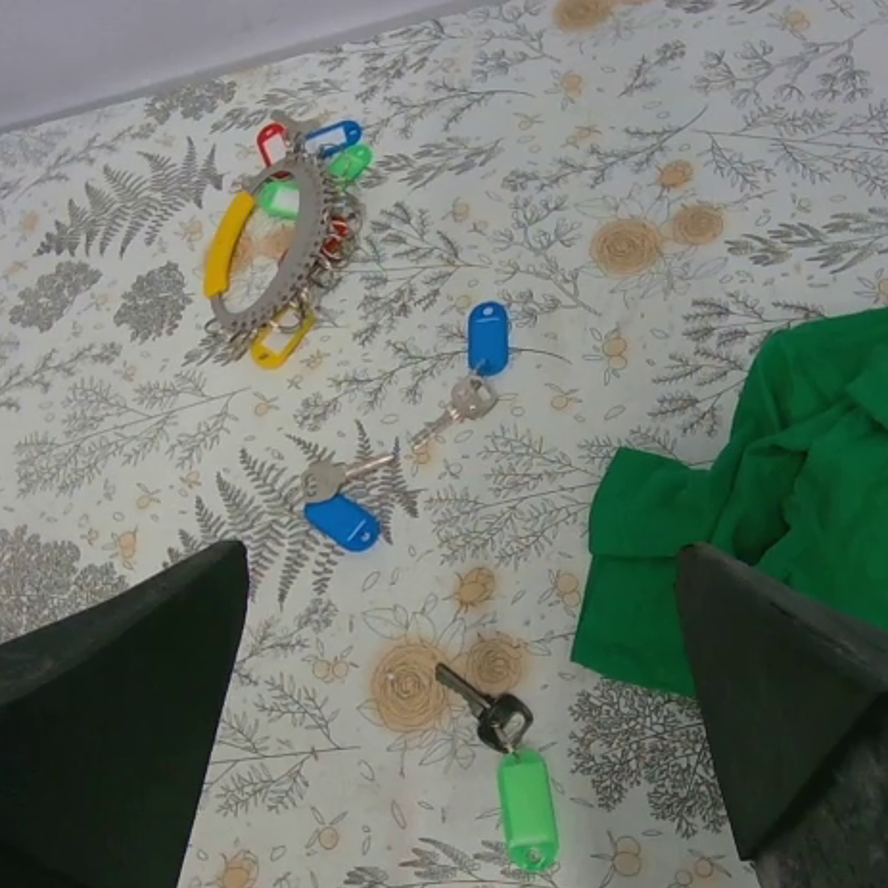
Which way, left or right in the camera's view, would the blue tagged key seen at column 488, row 317 move if kicked on the side turned toward the yellow grip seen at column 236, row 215? Answer in JSON.

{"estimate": "right"}

Is pulling the yellow grip to the left in the photo a way to move it away from the green-tagged key seen at column 526, row 800? Answer in JSON.

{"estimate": "yes"}

Judging sizes from this photo as if everything were the same distance away, would you underestimate or overestimate the size of the green-tagged key seen at column 526, row 800 relative to the yellow grip? Answer in JSON.

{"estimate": "overestimate"}

If the camera moved only as far as the green-tagged key seen at column 526, row 800 is away, would it still fall short of the yellow grip? Answer in JSON.

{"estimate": "yes"}

